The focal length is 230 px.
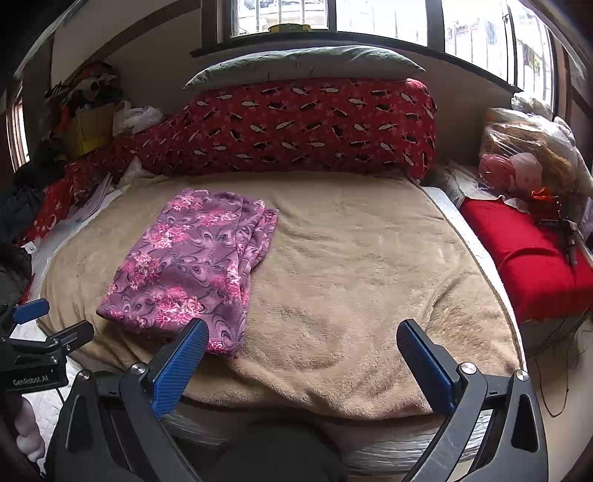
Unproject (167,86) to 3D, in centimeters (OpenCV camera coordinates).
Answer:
(-57.7, -73.2, 67.4)

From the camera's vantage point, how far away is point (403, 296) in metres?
0.275

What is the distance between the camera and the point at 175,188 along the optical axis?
569mm

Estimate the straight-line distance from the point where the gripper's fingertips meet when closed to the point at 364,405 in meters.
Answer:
0.147

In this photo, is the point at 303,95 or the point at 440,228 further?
the point at 303,95

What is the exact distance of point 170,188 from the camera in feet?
1.865

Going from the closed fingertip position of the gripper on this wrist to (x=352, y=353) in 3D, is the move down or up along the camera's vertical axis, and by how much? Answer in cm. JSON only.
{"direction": "down", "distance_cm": 7.3}

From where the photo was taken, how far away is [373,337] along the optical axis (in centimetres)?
23.9

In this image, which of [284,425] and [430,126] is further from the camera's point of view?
[430,126]

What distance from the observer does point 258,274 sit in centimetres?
32.3

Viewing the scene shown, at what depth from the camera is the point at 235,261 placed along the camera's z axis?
29.1 centimetres

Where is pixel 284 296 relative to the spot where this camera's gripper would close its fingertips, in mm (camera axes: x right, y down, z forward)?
(-20, 20, 162)

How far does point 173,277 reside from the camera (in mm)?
268

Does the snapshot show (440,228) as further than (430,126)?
No

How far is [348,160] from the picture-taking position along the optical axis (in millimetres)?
624

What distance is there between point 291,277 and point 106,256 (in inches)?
14.99

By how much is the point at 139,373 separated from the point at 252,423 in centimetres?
21.6

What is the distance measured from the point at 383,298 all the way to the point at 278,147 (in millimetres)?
537

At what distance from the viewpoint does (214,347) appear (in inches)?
8.35

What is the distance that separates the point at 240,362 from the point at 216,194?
12.76 inches

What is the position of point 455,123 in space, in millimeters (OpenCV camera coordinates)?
(636, -526, 653)

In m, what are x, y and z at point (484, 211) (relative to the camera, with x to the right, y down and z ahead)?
(0.541, -0.119, 0.492)

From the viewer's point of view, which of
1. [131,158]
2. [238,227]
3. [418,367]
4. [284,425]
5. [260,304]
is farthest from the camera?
[131,158]

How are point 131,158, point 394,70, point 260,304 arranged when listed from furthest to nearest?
1. point 131,158
2. point 394,70
3. point 260,304

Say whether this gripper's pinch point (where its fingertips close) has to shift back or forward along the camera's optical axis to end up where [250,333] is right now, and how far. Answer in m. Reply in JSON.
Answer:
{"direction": "forward", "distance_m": 0.124}

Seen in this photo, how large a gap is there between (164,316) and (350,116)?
632 mm

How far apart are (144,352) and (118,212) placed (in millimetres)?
463
